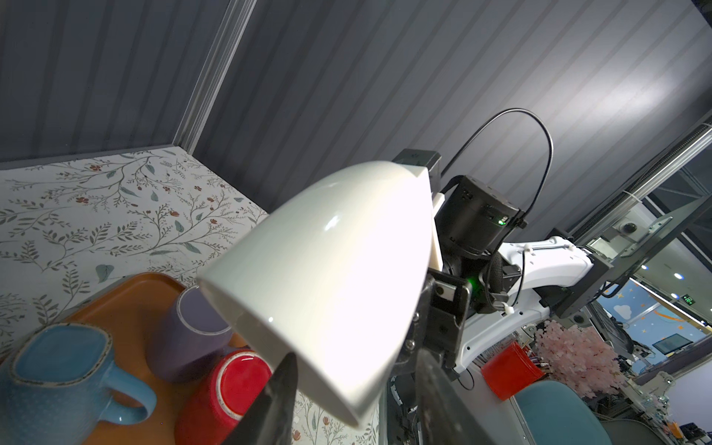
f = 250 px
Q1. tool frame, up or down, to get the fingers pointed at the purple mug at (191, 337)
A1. Down

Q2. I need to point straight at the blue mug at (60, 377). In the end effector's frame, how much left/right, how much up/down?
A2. Left 21.9 cm, down 9.2 cm

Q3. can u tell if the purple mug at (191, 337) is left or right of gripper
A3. Left

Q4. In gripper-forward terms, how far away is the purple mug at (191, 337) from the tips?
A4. 14.1 cm

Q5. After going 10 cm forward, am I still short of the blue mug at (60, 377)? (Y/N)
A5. N

